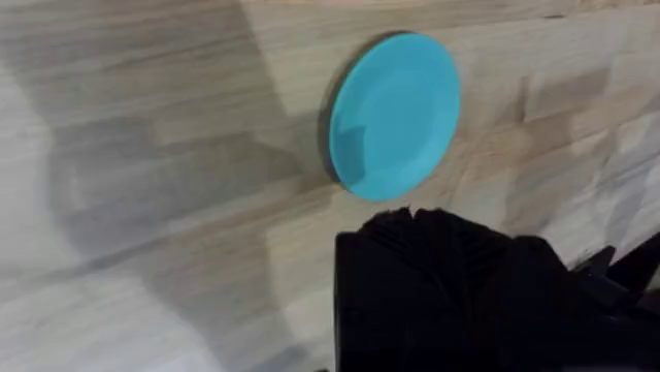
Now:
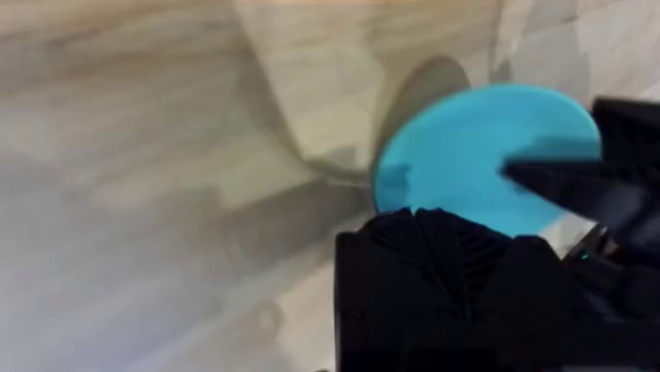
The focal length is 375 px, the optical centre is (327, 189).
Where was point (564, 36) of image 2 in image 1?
[547, 33]
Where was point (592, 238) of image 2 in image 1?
[599, 258]
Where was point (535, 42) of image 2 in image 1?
[512, 33]
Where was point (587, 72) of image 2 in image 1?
[579, 75]
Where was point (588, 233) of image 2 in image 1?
[596, 253]
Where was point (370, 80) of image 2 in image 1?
[339, 34]
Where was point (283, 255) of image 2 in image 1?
[256, 175]
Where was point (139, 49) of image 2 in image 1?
out of view
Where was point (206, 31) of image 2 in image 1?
out of view
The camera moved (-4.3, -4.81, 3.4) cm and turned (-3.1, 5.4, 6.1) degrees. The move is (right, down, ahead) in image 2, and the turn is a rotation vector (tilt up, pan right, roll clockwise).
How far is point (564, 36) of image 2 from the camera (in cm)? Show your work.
In image 1: (547, 33)
Lens distortion: small
Corrected for the turn = (547, 33) rotated by (3.1, -5.4, -6.1) degrees = (489, -4)
Disparity in x = 489 - 564 = -75 px
Pixels from centre = 489 - 327 = 162 px
Depth = (focal length * move right - pixels from centre * move ahead) / disparity = (375 * (-4.3) - 162 * 3.4) / (-75) = (-1612.5 - 550.8) / (-75) = -2163.3 / (-75) = 28.8 cm
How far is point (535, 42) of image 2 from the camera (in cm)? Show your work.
In image 1: (512, 33)
Lens distortion: small
Corrected for the turn = (512, 33) rotated by (3.1, -5.4, -6.1) degrees = (456, -2)
Disparity in x = 456 - 535 = -79 px
Pixels from centre = 456 - 327 = 129 px
Depth = (focal length * move right - pixels from centre * move ahead) / disparity = (375 * (-4.3) - 129 * 3.4) / (-79) = (-1612.5 - 438.6) / (-79) = -2051.1 / (-79) = 26.0 cm
